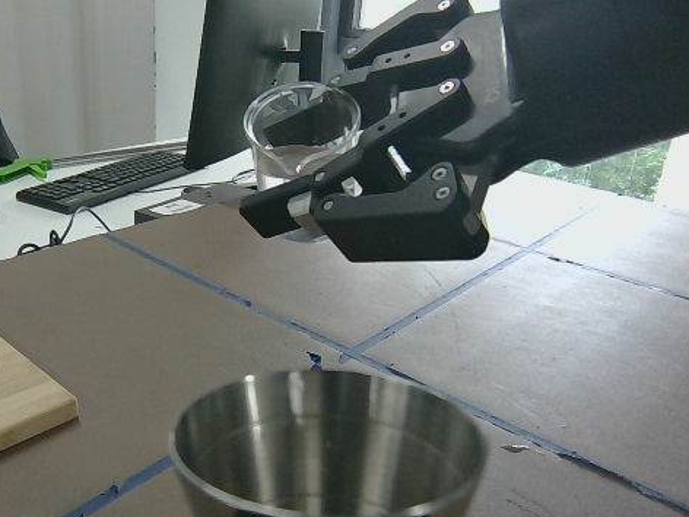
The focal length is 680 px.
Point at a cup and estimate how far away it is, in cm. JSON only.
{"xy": [301, 124], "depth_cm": 28.1}
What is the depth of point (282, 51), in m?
1.215
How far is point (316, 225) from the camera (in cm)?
26.6
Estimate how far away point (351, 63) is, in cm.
29.1
